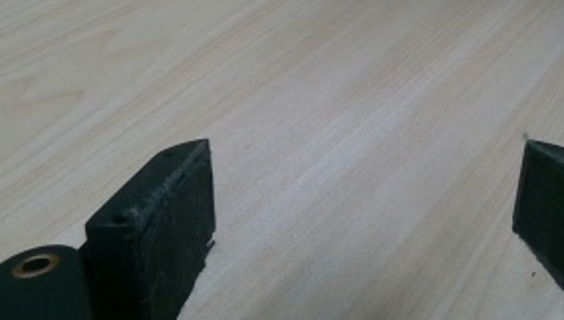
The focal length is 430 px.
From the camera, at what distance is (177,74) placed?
0.183m

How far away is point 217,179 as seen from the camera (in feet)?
0.511

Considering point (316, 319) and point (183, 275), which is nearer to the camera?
point (183, 275)

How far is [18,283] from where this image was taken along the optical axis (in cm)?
6.6

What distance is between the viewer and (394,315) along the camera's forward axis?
0.128 metres

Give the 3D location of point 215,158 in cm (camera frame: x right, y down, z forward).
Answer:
(-2.4, -0.1, 16.1)

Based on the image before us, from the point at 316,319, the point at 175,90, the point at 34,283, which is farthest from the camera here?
the point at 175,90

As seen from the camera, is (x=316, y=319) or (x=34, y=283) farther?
(x=316, y=319)

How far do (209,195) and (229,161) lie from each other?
0.064 meters

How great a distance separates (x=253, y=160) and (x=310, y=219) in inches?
1.23

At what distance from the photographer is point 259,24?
0.645 feet

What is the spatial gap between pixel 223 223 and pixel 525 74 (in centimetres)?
14.0

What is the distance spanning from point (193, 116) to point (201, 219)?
8.6 cm

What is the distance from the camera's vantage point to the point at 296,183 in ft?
0.503

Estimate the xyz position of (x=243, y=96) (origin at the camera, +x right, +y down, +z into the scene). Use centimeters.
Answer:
(-1.5, -2.6, 17.5)

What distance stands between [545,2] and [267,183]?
0.551ft

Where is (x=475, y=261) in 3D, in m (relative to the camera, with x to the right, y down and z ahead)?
(0.063, 0.033, 0.135)

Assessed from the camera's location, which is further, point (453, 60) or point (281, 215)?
point (453, 60)

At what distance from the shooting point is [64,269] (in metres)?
0.067

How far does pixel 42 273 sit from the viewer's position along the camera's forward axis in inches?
2.64

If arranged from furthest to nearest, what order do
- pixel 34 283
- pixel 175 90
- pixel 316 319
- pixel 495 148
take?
pixel 175 90 > pixel 495 148 > pixel 316 319 > pixel 34 283

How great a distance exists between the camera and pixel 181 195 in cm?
8.1

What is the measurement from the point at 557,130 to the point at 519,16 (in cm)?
6.8
